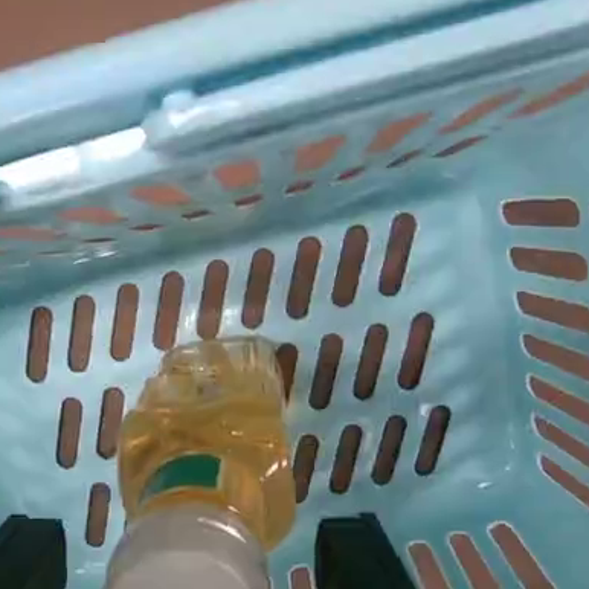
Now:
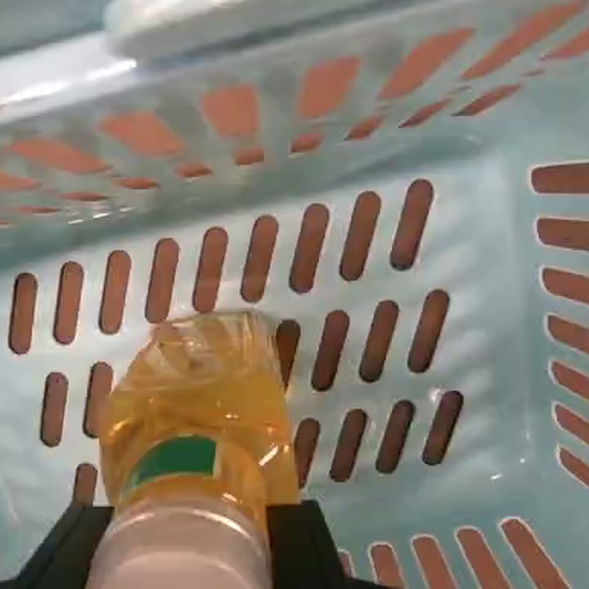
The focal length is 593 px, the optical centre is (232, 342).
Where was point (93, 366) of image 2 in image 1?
[106, 392]
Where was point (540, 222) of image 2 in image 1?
[513, 250]
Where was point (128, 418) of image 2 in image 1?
[142, 439]
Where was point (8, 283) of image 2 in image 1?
[25, 316]
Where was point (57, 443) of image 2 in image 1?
[72, 464]
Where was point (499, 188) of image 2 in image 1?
[475, 219]
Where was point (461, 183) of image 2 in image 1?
[440, 215]
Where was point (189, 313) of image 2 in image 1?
[195, 340]
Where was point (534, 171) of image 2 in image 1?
[505, 205]
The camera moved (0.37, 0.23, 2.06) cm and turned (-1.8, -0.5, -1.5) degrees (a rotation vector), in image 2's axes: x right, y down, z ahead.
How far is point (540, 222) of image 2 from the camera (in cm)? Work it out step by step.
Match in image 1: (513, 250)
Lens distortion: small
Without the rotation = (513, 250) rotated by (1.8, 0.5, 1.5) degrees = (523, 238)
Disparity in x = 523 - 540 = -17 px
Pixels from centre = 523 - 232 = 291 px
Depth = (focal length × move right - pixels from centre × move ahead) / disparity = (593 × 0.37 - 291 × 2.06) / (-17) = (219.41 - 599.46) / (-17) = -380.05 / (-17) = 22.4 cm
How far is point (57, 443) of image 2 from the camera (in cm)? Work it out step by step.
Match in image 1: (72, 464)
Lens distortion: small
Without the rotation = (72, 464) rotated by (1.8, 0.5, 1.5) degrees = (76, 440)
Disparity in x = 76 - 57 = 19 px
Pixels from centre = 76 - 232 = -156 px
Depth = (focal length × move right - pixels from centre × move ahead) / disparity = (593 × 0.37 - (-156) × 2.06) / 19 = (219.41 - (-321.36)) / 19 = 540.77 / 19 = 28.5 cm
